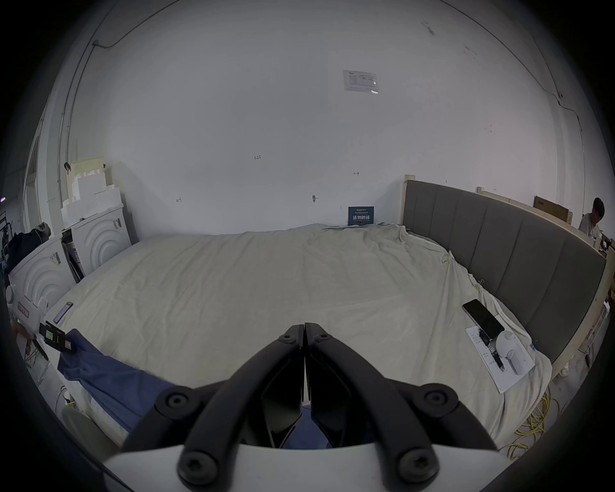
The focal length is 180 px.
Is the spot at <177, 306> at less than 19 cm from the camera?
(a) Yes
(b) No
b
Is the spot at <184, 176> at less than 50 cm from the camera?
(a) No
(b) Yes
a
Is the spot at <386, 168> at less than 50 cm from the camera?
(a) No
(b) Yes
a
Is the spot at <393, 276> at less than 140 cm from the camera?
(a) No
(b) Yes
b
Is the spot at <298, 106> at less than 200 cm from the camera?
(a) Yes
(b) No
a
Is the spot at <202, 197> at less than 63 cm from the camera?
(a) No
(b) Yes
a
